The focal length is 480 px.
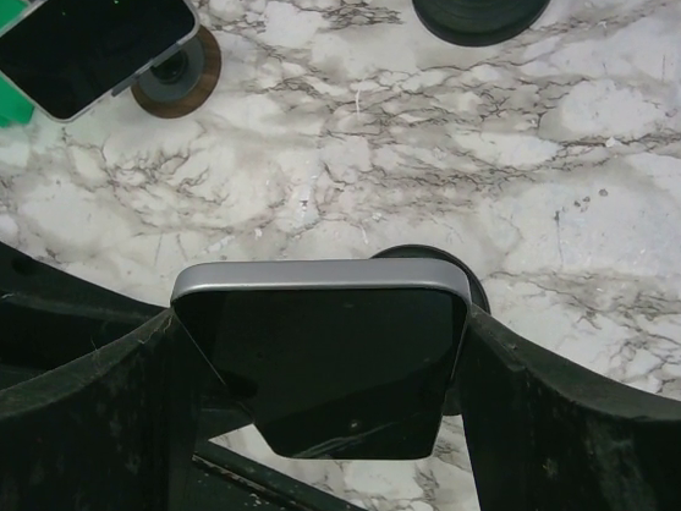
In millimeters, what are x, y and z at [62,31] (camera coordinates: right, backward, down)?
(-203, -348, -164)

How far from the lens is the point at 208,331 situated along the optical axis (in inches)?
4.78

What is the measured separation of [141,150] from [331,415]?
368 millimetres

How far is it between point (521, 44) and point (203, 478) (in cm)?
42.9

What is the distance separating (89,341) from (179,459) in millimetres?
72

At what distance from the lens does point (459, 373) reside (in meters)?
0.14

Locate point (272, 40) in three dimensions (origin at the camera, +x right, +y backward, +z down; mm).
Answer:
(-60, -419, -189)

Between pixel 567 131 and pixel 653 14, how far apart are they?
105 mm

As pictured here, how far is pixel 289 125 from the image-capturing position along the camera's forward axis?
40.6 cm

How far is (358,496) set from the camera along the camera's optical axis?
1.182ft

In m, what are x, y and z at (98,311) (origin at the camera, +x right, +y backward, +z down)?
(-0.080, -0.159, 0.018)

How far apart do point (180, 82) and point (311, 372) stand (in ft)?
1.22

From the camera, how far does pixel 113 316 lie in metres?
0.16

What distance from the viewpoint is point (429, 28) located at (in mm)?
378

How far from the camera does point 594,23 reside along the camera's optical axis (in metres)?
0.35

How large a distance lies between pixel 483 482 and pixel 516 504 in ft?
0.07

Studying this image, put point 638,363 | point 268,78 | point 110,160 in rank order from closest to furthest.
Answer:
point 638,363
point 268,78
point 110,160

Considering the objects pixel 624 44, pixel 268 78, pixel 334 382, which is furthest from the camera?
pixel 268 78

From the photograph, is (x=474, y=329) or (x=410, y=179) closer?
(x=474, y=329)

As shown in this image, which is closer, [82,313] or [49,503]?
[49,503]

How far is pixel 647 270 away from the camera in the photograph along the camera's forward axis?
0.32 meters

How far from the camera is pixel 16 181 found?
480 millimetres

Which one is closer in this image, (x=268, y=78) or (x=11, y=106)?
(x=268, y=78)
